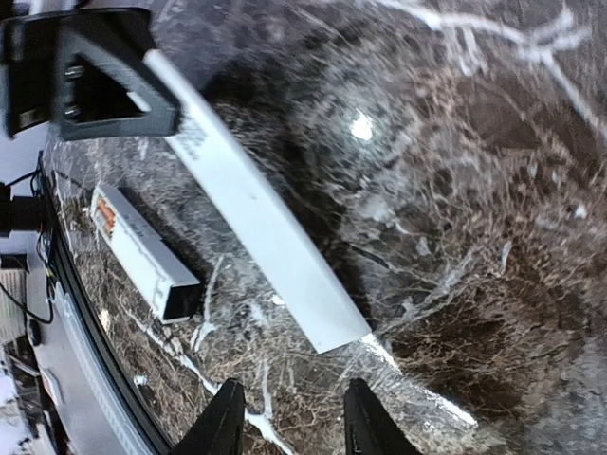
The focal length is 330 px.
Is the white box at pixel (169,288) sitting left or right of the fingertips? I'm going with left.
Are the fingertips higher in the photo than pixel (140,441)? Yes.
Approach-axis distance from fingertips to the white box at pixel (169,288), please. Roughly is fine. 7 centimeters or so.
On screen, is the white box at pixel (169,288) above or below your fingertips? The white box at pixel (169,288) appears above the fingertips in the image.
